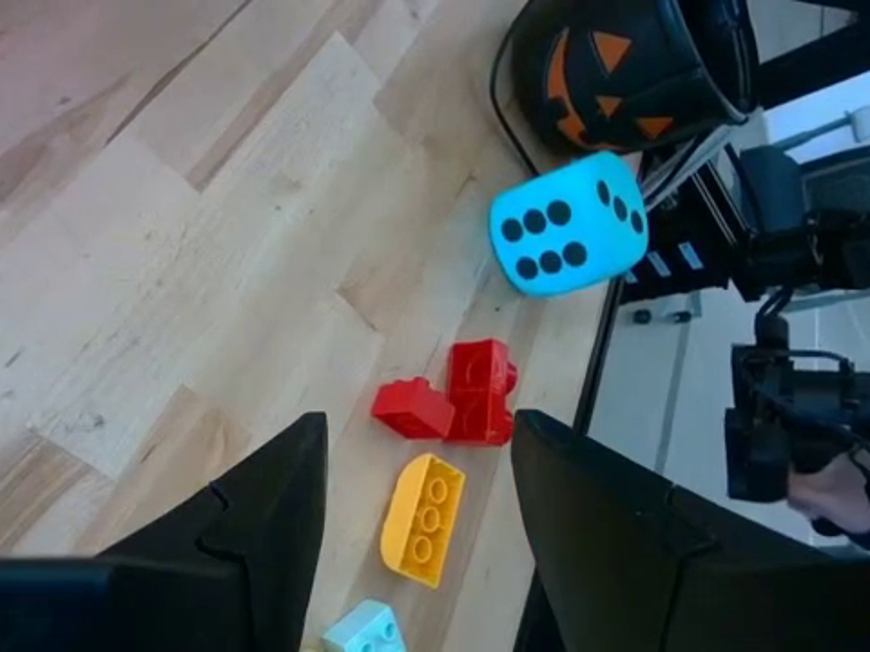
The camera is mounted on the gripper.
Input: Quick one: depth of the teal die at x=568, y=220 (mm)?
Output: 377
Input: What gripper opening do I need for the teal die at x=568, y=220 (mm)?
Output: 77
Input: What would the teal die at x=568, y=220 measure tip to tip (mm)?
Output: 109
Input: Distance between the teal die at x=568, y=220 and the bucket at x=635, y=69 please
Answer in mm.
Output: 119
